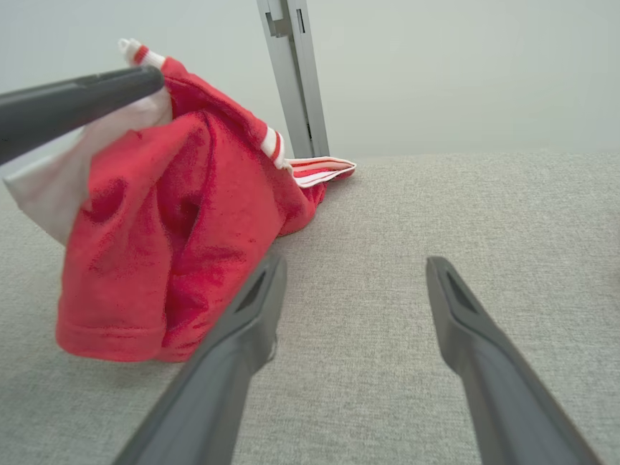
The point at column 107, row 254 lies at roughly 0.157 m from the camera.
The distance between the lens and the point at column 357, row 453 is 0.151 m.
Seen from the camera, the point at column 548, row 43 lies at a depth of 0.520 m.
